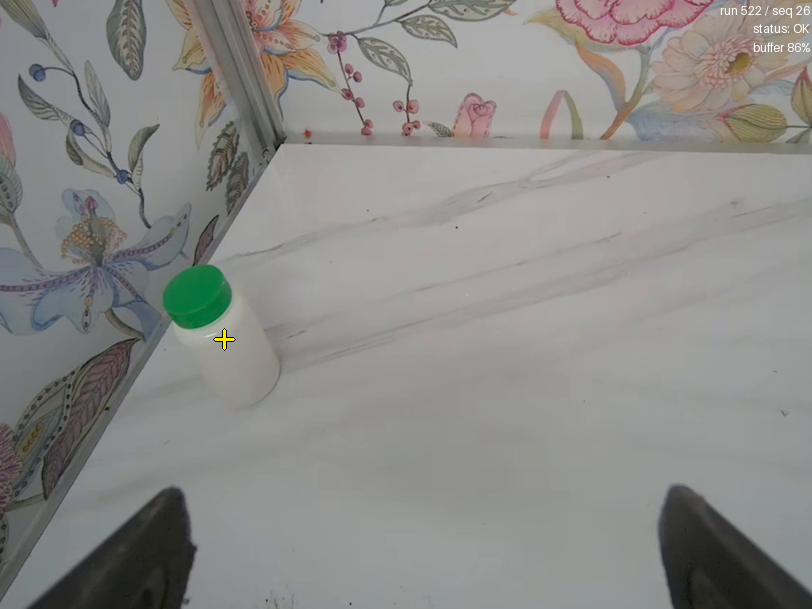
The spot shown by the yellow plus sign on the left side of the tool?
Yep.
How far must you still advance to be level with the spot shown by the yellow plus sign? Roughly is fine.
Roughly 20 cm.
